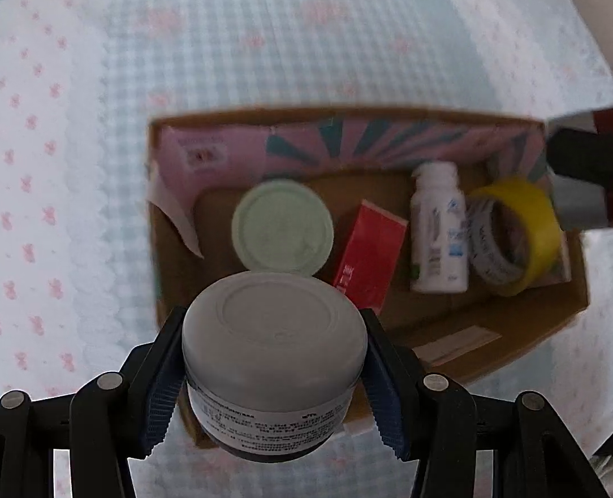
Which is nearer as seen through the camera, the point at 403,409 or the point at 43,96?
the point at 403,409

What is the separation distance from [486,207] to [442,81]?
0.433 ft

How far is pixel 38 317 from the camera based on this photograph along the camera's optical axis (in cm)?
19.0

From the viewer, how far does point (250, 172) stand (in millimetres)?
216

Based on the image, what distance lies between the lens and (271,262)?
7.85 inches

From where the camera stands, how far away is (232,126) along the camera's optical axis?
6.48 inches

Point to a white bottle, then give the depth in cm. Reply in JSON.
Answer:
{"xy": [437, 226], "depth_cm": 24.8}

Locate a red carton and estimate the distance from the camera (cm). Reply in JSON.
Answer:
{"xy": [370, 252], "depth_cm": 23.5}

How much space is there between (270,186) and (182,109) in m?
0.104

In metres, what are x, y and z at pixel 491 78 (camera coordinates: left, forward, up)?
(-0.206, 0.307, 0.180)

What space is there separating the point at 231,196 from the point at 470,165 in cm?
21.3

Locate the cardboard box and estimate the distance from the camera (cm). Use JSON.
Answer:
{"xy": [556, 327], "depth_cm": 20.2}

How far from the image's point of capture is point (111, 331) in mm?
204

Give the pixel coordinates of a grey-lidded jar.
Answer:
(273, 327)

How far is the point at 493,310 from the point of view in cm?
26.1

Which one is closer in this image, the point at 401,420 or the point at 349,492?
the point at 401,420

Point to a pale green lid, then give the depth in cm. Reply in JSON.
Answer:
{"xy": [283, 226], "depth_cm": 20.4}

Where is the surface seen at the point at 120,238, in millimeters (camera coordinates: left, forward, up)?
(127, 214, 6)

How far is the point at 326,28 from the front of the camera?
271mm

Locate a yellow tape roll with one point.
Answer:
(514,226)

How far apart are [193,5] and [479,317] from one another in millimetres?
368

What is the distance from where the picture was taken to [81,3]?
0.226 meters

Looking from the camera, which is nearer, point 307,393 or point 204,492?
point 307,393
